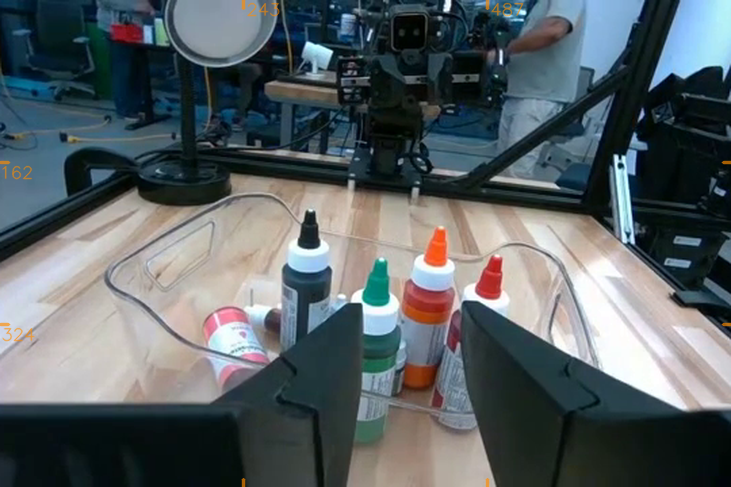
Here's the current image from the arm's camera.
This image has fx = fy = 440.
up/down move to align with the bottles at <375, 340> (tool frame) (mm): down: 77
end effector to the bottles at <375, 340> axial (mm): 117
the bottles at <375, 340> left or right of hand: left
